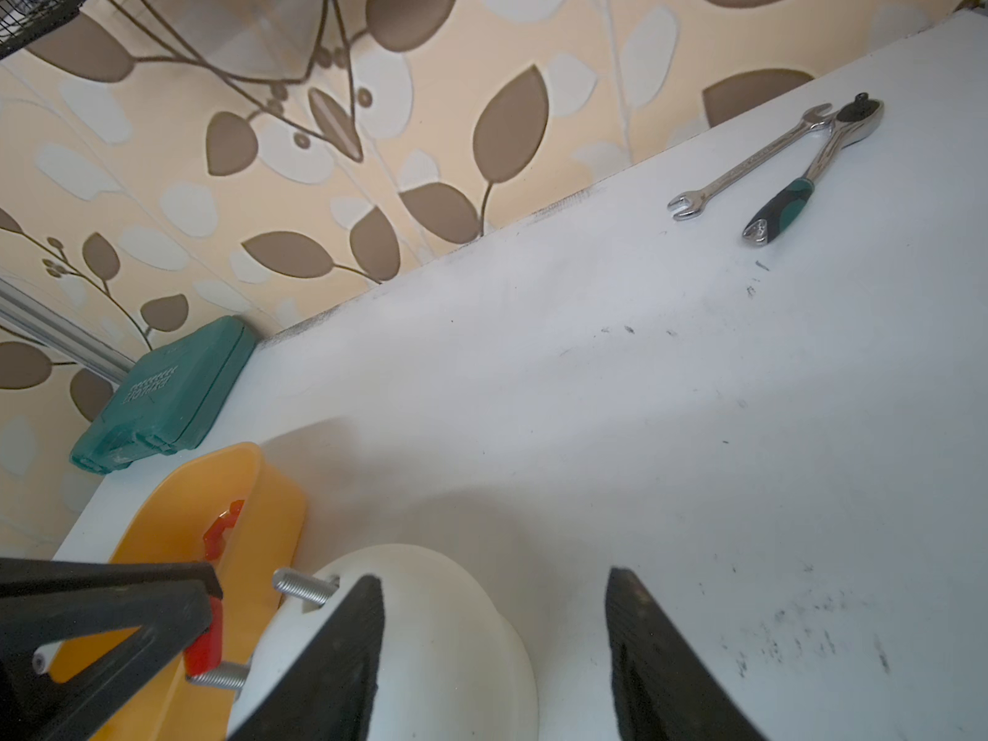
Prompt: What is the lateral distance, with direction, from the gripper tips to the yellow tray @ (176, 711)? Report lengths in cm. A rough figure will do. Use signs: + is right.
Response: -18

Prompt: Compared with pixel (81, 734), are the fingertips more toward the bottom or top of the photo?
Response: top

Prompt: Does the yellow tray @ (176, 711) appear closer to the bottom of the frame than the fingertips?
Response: yes

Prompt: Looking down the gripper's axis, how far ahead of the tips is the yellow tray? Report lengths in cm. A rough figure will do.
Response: 7

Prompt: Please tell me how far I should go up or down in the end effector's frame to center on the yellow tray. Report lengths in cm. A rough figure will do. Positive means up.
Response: -19

